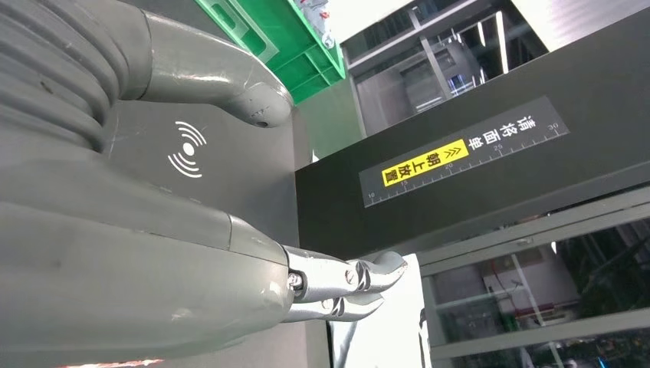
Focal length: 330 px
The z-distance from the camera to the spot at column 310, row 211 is 0.361 m.
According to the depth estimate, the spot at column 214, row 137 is 0.293 m from the camera.
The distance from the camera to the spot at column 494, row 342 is 1.961 m.
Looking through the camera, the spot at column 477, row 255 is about 2.273 m away.
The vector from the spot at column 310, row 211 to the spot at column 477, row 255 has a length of 2.232 m.
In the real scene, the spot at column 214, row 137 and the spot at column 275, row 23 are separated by 0.211 m, point to point.
